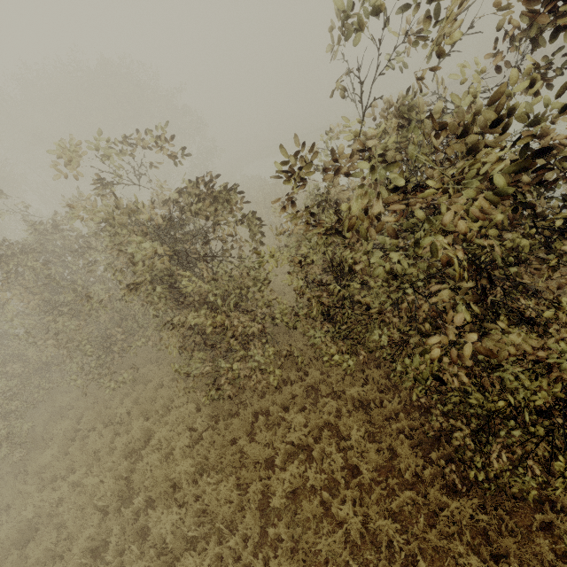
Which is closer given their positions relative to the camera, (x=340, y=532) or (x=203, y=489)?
(x=340, y=532)

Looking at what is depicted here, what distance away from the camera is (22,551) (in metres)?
6.78

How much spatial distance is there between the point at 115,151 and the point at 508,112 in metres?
5.92

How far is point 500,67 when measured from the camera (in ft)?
12.1

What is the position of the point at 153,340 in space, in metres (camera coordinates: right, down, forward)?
(-4.64, 2.04, 10.14)

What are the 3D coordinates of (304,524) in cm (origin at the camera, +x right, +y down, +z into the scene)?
(42, 481, 567)

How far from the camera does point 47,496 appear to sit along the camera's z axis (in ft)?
26.3

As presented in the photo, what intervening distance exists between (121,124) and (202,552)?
97.9ft

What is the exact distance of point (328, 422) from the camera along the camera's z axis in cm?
712

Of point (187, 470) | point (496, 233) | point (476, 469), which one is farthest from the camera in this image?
point (187, 470)

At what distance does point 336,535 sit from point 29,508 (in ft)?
27.7

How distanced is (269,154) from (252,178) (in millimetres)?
18271

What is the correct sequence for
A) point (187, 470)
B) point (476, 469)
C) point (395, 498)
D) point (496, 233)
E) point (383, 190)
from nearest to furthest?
point (383, 190)
point (496, 233)
point (476, 469)
point (395, 498)
point (187, 470)

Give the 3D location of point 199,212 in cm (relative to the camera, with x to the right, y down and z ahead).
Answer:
(-153, -131, 519)

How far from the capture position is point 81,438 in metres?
9.98

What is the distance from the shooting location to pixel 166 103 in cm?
2808

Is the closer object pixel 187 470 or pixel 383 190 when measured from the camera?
pixel 383 190

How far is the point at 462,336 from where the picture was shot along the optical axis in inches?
147

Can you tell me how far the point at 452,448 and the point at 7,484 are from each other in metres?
13.1

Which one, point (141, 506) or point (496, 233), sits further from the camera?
point (141, 506)

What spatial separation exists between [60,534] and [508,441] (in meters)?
9.53
